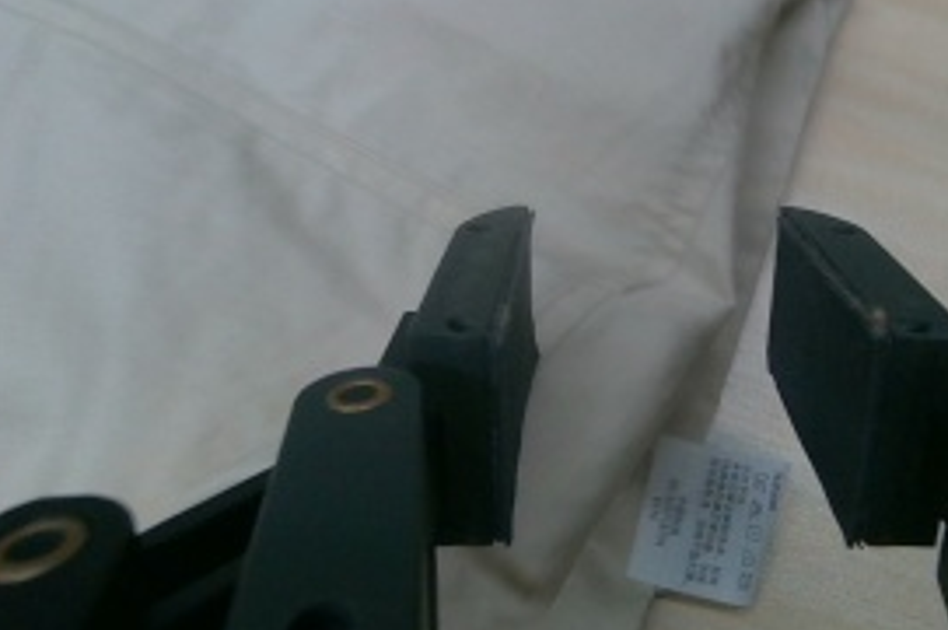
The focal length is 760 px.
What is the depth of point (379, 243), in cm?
16.6
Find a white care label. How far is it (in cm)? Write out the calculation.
Location: (715, 523)
Opposite edges: (644, 500), (776, 533)
Size in pixels = sqrt((776 - 644)^2 + (533 - 500)^2) = 136 px
Physical size ≈ 2.5 cm
Distance = focal length * physical size / size in pixels = 760 * 2.5 / 136 = 14.0 cm
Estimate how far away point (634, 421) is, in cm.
14.9
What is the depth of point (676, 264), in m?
0.162
